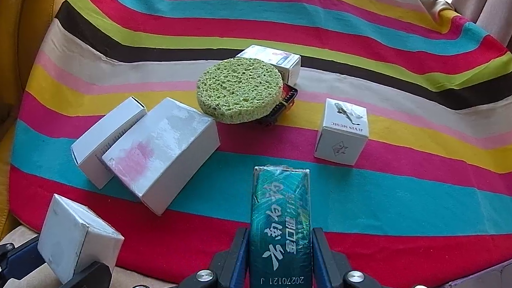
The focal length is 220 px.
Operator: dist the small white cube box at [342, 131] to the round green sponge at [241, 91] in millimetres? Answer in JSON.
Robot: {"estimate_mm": 91}
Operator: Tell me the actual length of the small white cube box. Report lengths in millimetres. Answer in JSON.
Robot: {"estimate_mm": 56}
